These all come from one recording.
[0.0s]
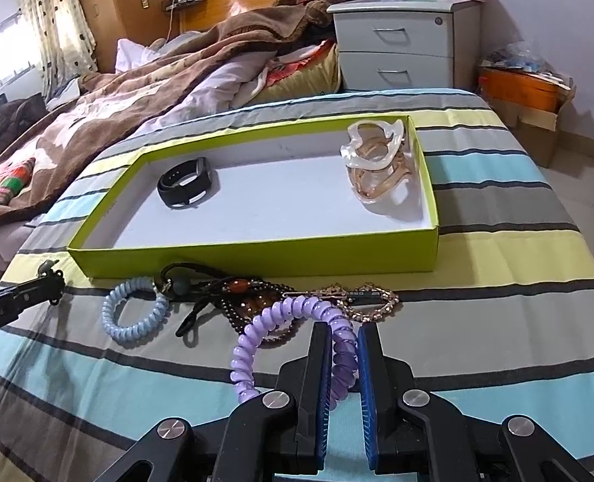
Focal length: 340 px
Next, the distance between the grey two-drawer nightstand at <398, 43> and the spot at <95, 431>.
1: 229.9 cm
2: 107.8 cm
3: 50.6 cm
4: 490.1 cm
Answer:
2
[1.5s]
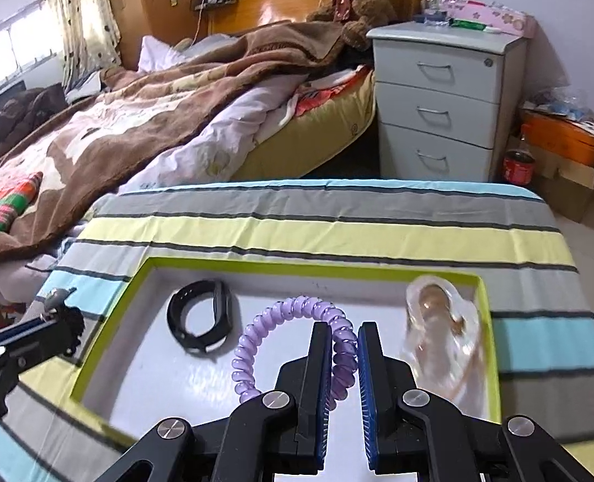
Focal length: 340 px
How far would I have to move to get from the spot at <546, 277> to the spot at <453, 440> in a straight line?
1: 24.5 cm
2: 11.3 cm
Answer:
1
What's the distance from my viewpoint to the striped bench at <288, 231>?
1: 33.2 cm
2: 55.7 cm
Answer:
1
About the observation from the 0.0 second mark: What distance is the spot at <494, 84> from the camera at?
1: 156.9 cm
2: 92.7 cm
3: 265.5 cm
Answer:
2
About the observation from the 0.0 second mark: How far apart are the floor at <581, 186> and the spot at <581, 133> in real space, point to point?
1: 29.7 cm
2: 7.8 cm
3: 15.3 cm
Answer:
1
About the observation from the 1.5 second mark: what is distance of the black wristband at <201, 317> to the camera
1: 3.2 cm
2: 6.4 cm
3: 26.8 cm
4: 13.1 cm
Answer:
3
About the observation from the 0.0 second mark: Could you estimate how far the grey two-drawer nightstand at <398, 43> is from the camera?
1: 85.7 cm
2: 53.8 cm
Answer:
1
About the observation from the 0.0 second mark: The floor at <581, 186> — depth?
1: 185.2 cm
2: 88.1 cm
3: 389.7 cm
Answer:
2
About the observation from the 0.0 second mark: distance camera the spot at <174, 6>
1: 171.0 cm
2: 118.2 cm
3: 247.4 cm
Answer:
1
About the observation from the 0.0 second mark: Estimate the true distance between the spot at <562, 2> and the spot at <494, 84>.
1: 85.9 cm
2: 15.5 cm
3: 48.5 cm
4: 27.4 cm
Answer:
3
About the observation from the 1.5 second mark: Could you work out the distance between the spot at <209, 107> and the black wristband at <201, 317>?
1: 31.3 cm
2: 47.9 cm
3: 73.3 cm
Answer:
3
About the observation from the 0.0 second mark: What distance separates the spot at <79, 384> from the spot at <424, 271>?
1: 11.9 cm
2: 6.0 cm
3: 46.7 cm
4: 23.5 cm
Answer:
4
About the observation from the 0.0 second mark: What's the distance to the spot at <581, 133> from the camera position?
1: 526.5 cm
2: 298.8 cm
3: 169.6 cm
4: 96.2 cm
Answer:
4
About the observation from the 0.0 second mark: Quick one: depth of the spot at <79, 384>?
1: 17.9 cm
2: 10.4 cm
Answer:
1
